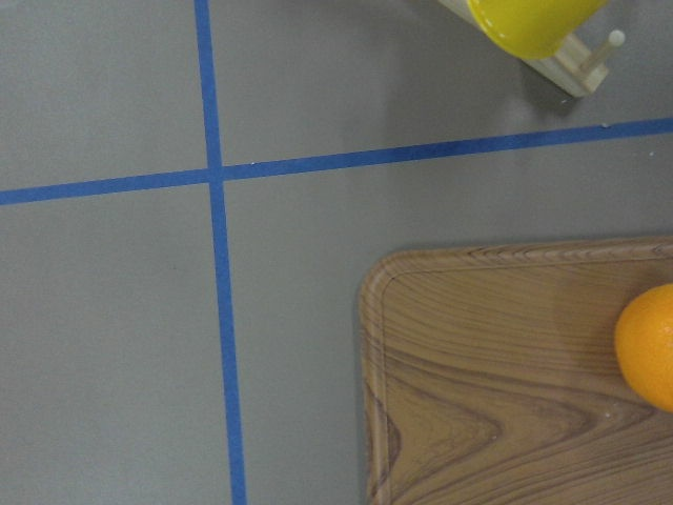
How far into the scene is the point at [486, 423], counting from the camera?
[A] 8.1 cm
[B] 16.0 cm
[C] 4.2 cm
[D] 31.3 cm
D

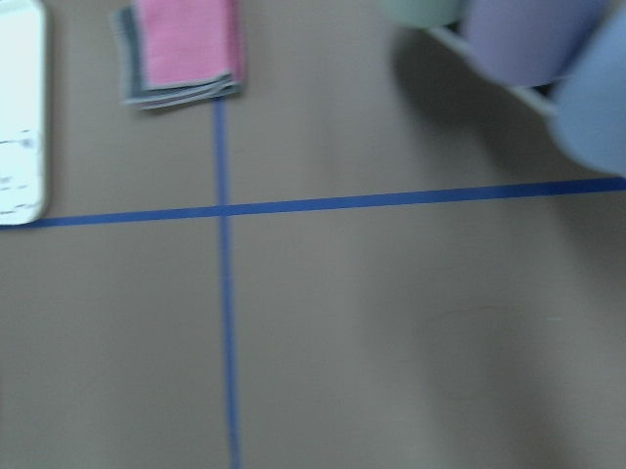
How far into the scene is the point at [80, 344], counting from the camera?
[A] 49.5 cm
[B] 28.0 cm
[C] 154.7 cm
[D] 87.5 cm
A

